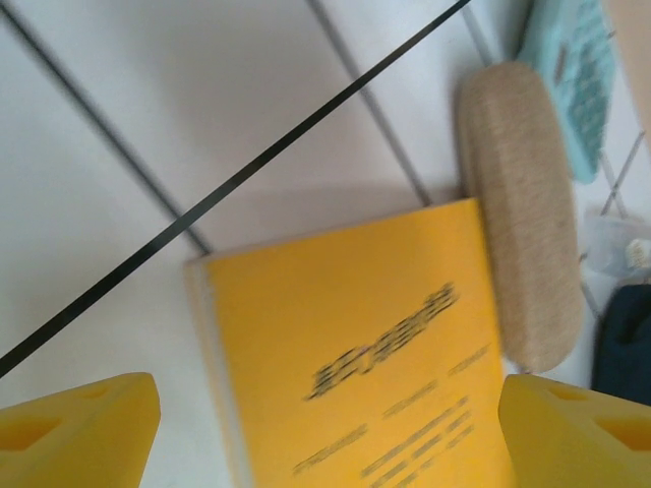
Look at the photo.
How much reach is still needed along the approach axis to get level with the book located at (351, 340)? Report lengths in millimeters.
Roughly 47mm ahead of the tips.
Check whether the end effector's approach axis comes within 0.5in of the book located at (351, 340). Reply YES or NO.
NO.
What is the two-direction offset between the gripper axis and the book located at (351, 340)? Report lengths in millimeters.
You'd move 8mm to the right and 23mm down.
